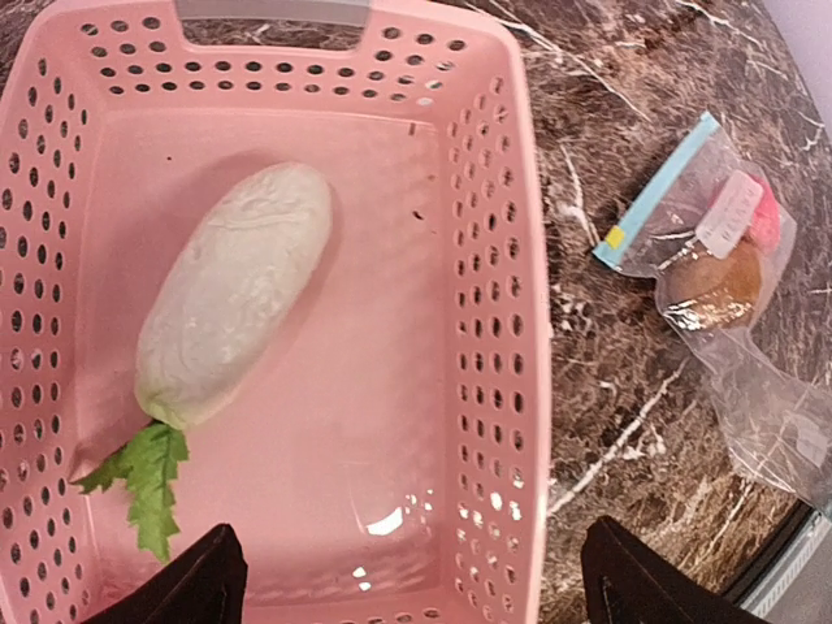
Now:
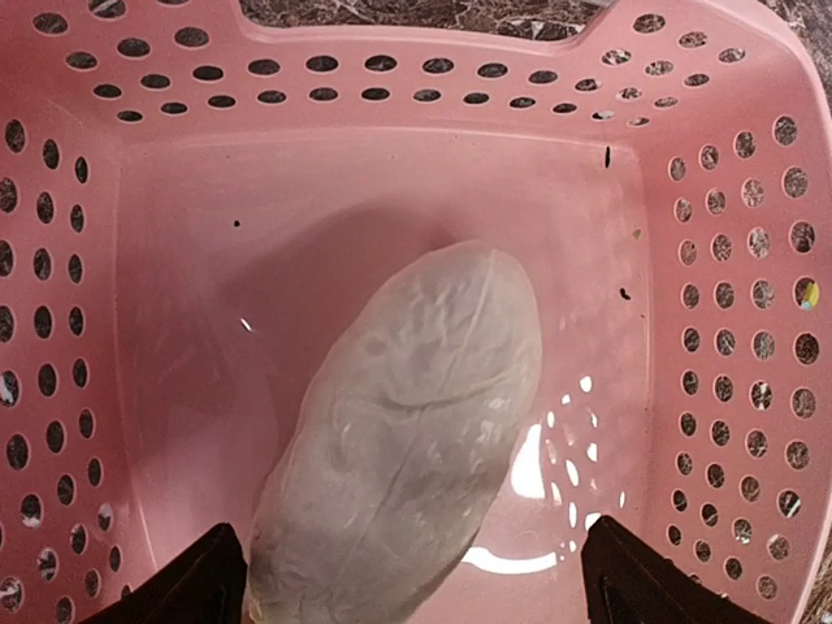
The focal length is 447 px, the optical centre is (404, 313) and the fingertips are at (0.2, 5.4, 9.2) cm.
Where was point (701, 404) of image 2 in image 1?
[466, 280]
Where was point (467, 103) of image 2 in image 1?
[307, 92]
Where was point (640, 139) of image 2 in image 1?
[432, 115]
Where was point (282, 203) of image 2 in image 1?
[197, 148]
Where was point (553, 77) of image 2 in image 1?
[352, 72]
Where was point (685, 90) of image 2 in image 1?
[441, 74]
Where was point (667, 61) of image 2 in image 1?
[418, 55]
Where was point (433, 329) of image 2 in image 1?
[257, 193]
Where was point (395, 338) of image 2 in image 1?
[237, 197]
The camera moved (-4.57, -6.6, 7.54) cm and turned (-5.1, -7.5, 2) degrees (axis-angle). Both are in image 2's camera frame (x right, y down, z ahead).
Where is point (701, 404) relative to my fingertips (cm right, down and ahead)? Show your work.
Match in image 1: (466, 280)
Lens distortion: too large to triangulate
Depth by eye ≈ 12.6 cm
Right of the camera ≈ 10.1 cm
Down from the camera ≈ 3.1 cm
Offset = (right, down, depth) − fingertips = (10.1, 3.1, 12.6) − (0.2, 5.4, 9.2) = (9.9, -2.3, 3.4) cm
Between the fingers? no
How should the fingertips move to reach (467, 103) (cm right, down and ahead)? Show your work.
Match in image 1: (307, 92)
Lens distortion: too large to triangulate
Depth by eye ≈ 12.1 cm
Right of the camera ≈ 1.9 cm
Down from the camera ≈ -6.2 cm
Offset = (right, down, depth) − fingertips = (1.9, -6.2, 12.1) − (0.2, 5.4, 9.2) = (1.7, -11.6, 2.9) cm
Between the fingers? no
